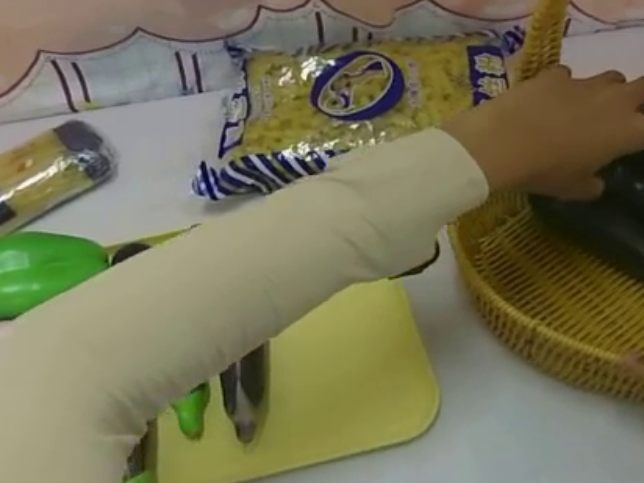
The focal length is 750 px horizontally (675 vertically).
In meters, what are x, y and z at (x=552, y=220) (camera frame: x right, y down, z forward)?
(0.176, -0.018, 0.562)

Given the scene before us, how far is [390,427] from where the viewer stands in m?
0.497

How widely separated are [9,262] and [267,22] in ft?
1.003

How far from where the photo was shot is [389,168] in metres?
0.330

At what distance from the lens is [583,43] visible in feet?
2.244

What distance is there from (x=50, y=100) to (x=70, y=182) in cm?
11.4

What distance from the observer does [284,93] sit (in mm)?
631

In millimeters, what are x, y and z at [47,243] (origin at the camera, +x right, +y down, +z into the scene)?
(-198, 2, 552)

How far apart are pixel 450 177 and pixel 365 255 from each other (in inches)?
2.18

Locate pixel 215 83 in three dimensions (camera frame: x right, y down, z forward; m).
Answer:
(-0.098, -0.161, 0.693)

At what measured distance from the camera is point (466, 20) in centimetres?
67.3

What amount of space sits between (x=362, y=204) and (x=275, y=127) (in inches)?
12.27

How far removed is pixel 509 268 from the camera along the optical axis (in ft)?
1.823

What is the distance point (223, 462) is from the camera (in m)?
0.498

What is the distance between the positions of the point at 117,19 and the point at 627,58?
451mm

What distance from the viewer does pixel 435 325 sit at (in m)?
0.542

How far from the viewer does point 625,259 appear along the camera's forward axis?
537 mm
